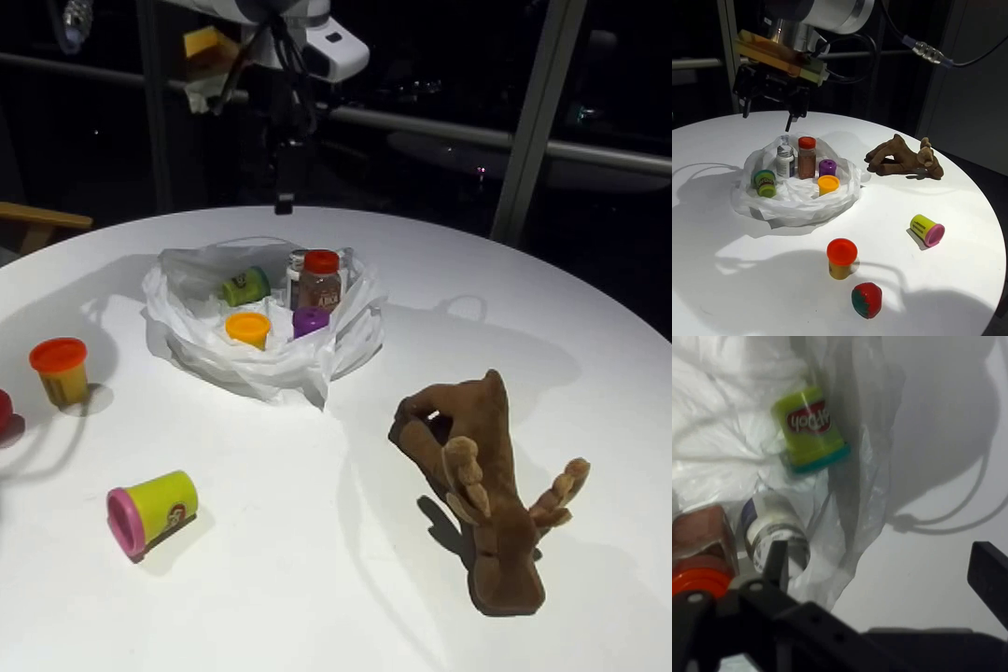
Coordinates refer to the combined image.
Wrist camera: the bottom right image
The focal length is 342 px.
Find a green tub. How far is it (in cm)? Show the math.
Position in the image: (810, 429)
Edge pixels: (789, 395), (824, 467)
Size in pixels = √((824 - 789)² + (467 - 395)²) = 80 px
Actual size ≈ 5.8 cm
Distance = focal length × actual size / size in pixels = 342 × 5.8 / 80 = 24.8 cm
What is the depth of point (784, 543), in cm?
15.1
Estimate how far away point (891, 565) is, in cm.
37.1
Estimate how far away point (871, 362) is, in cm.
21.9
